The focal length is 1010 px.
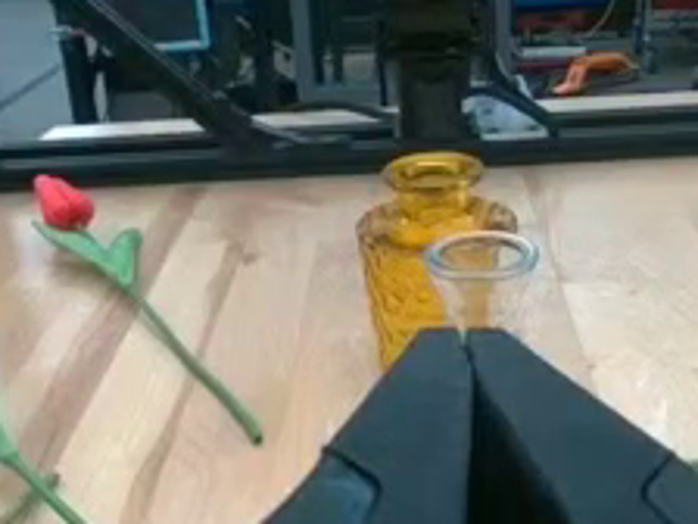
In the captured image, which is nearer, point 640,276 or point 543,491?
point 543,491

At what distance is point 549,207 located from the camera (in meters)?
0.667

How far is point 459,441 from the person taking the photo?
7.8cm

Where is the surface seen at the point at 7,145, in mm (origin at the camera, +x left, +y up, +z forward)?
(283, 98, 836)

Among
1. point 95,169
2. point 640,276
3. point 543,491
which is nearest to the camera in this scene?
point 543,491

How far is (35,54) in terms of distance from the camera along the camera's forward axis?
458.9 cm

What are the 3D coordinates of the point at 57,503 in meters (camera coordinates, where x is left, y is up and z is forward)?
(0.113, -0.093, 0.400)

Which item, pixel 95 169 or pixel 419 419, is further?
pixel 95 169

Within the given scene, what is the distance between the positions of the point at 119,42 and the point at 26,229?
0.152 metres

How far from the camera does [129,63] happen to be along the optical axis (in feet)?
2.431

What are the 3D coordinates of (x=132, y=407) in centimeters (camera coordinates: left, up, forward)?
(10.0, -6.6, 47.3)

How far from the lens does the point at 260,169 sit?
30.17 inches

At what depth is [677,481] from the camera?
71mm

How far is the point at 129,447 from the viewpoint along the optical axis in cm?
44.4

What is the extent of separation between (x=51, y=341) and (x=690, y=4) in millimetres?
3949

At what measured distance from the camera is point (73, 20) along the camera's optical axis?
73.0cm

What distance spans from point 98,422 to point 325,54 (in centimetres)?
276.8

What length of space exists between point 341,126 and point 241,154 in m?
0.097

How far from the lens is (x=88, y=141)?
2.696 ft

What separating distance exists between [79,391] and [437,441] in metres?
0.439

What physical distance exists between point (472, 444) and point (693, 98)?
0.841 meters

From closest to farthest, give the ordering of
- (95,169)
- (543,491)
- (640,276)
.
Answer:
1. (543,491)
2. (640,276)
3. (95,169)
